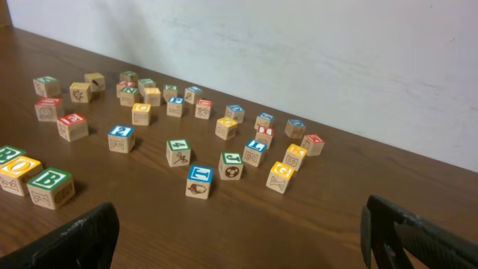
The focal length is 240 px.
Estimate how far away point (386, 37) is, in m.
0.49
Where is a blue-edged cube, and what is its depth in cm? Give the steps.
Location: (199, 176)
Edge pixels: (196, 197), (202, 166)
Size in pixels = √((202 − 196)² + (197 − 166)²) = 32 px
Actual size ≈ 4.1 cm
Distance = focal length × actual size ÷ size in pixels = 240 × 4.1 ÷ 32 = 30.7 cm
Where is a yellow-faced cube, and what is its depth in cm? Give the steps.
Location: (22, 168)
Edge pixels: (12, 193), (25, 157)
Size in pixels = √((25 − 12)² + (193 − 157)²) = 38 px
Actual size ≈ 4.2 cm
Distance = focal length × actual size ÷ size in pixels = 240 × 4.2 ÷ 38 = 26.5 cm
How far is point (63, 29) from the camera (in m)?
0.75
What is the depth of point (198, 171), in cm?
32.3
